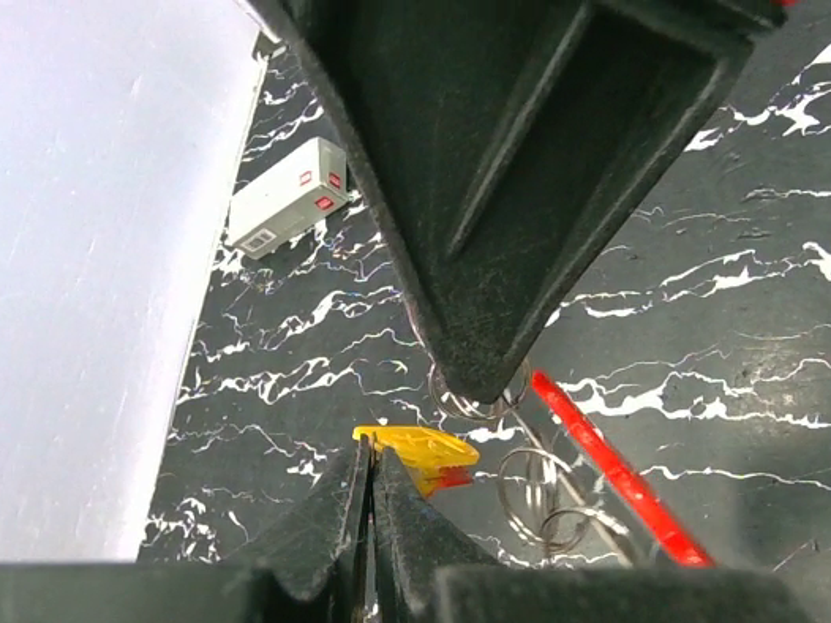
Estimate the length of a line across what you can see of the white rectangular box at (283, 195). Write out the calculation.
Physical size ≈ 6.0 cm
Edges: (268, 172), (305, 228)
Size in the image = √((305 − 268)² + (228 − 172)²) = 67 px
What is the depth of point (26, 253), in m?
0.523
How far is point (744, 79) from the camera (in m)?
0.326
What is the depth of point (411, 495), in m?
0.109
